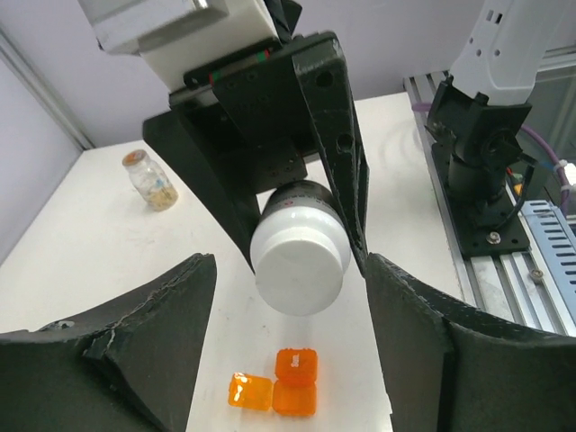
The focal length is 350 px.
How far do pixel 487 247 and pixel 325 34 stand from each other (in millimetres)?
330

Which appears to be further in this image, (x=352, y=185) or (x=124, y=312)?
(x=352, y=185)

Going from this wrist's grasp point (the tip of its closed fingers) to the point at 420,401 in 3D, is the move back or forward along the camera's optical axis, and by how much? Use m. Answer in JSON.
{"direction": "back", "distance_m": 0.065}

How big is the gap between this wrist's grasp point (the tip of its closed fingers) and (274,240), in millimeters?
12

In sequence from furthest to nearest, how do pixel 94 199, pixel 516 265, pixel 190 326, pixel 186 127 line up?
pixel 94 199, pixel 516 265, pixel 186 127, pixel 190 326

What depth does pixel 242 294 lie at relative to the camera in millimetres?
433

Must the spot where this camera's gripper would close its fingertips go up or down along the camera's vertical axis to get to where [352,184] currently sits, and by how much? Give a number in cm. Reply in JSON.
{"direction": "up", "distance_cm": 3.6}

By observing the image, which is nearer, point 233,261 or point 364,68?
point 233,261

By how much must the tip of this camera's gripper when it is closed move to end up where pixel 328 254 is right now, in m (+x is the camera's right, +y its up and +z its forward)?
(0.017, 0.003, 0.002)

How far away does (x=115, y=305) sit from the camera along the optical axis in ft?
0.292

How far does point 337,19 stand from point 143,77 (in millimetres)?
389

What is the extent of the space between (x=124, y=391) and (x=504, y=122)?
0.379 m

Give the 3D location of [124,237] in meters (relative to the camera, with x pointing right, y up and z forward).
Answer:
(-0.261, -0.028, 0.560)

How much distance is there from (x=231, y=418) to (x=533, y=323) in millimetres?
305

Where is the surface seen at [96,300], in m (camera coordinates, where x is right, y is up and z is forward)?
(-0.266, -0.112, 0.486)

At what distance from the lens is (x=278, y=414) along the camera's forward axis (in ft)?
1.094

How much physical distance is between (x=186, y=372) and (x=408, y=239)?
1.181 feet

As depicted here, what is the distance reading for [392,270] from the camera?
120 millimetres

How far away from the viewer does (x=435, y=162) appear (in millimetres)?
494

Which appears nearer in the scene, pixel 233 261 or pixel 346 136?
pixel 346 136

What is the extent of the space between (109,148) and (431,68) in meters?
0.676

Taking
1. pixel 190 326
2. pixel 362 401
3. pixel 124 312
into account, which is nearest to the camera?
pixel 124 312

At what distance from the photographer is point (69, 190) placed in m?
0.695

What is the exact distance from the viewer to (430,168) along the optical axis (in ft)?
1.617

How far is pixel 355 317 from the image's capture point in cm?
37.9

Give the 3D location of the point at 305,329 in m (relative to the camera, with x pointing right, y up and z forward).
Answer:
(0.019, -0.120, 0.383)

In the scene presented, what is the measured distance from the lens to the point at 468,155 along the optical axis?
0.354m
